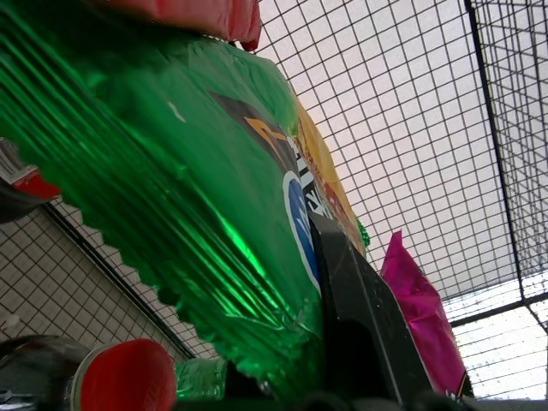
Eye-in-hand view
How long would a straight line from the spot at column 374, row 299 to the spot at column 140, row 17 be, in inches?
Looks like 2.7 inches.
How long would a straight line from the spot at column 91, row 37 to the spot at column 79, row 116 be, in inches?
Looks like 0.5 inches.
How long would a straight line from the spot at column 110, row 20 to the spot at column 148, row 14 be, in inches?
Looks like 0.4 inches.
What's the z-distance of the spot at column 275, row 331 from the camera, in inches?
About 2.3 inches from the camera.
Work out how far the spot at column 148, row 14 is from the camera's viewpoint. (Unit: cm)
Roughly 6.1 centimetres.
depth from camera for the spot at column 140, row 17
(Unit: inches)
2.4 inches from the camera.
